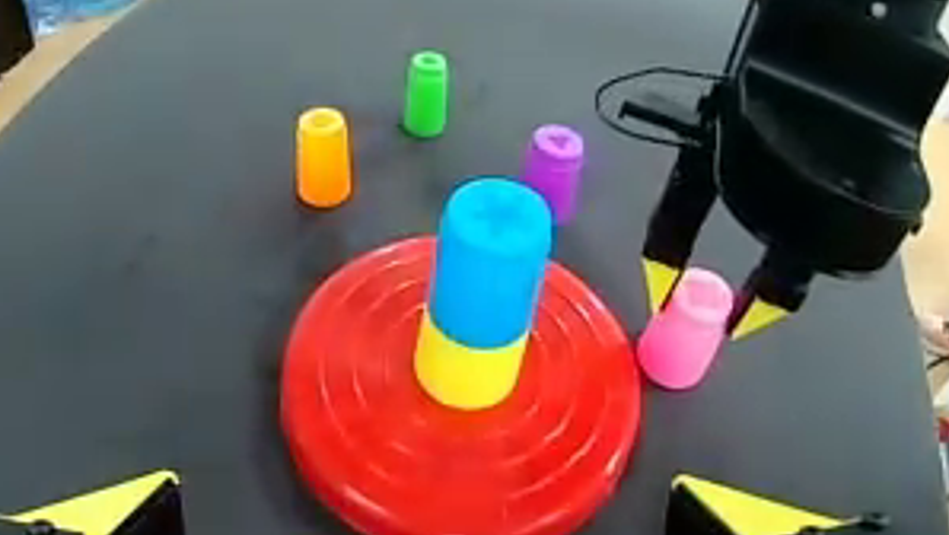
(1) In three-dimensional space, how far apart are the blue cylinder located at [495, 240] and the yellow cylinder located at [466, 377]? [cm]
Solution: approximately 7.2 cm
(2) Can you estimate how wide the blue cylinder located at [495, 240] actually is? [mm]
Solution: approximately 39 mm
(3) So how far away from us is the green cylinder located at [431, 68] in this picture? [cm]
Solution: approximately 42.5 cm
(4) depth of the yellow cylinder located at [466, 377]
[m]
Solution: approximately 0.272 m
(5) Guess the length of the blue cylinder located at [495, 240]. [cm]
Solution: approximately 6.5 cm
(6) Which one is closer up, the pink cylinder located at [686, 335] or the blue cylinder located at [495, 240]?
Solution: the blue cylinder
